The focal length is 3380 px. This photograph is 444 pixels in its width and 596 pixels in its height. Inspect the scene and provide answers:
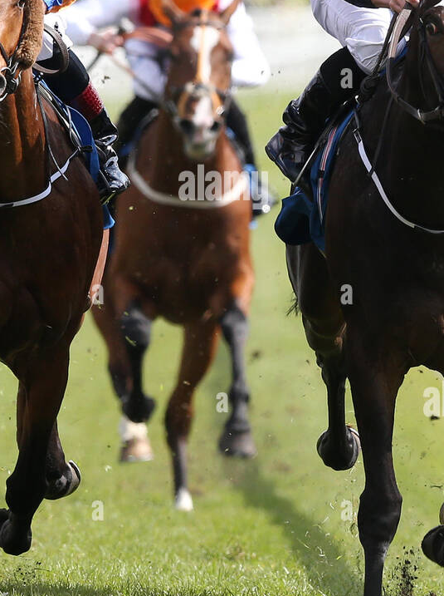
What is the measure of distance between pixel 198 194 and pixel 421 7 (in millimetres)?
7255

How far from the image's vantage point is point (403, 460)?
19258 mm

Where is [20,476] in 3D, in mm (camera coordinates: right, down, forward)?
(-743, 657, 12455)

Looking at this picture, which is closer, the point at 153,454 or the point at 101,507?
the point at 101,507

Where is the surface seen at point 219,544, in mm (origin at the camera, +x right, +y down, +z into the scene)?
(-11, 1103, 15144)

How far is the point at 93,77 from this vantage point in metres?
21.1

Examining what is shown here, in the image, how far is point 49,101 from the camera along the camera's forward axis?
1252 cm

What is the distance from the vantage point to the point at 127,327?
17.9 metres

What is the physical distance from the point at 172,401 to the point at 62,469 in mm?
3872

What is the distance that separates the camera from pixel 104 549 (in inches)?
580

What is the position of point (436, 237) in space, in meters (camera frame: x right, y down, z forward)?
(0.71, -0.20, 11.23)

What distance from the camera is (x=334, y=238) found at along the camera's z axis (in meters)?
12.0

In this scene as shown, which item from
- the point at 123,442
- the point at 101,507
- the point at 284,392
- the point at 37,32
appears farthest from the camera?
the point at 284,392

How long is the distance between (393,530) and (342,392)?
3366mm

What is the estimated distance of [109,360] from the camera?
18387 mm

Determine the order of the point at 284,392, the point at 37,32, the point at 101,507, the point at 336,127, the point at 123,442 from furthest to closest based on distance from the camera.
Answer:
the point at 284,392 → the point at 123,442 → the point at 101,507 → the point at 336,127 → the point at 37,32

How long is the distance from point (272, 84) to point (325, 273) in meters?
43.9

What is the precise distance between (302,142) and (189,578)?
5.94 ft

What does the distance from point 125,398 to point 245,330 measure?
3.21ft

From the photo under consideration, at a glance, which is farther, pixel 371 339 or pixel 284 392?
pixel 284 392

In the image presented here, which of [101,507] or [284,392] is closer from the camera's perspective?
[101,507]

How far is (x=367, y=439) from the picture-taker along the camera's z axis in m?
11.5

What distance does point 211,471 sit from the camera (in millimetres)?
19322
